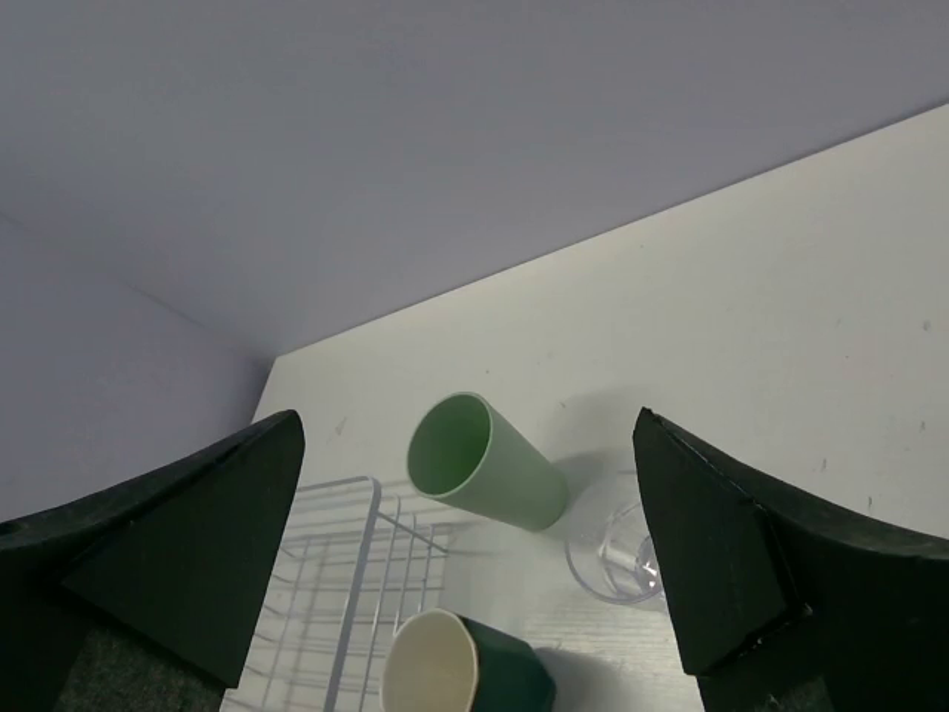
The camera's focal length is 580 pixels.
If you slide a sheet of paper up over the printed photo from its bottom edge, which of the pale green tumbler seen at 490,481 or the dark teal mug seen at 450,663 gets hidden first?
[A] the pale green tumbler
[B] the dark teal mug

B

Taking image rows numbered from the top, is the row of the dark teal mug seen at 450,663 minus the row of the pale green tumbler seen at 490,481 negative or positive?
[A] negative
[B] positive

B

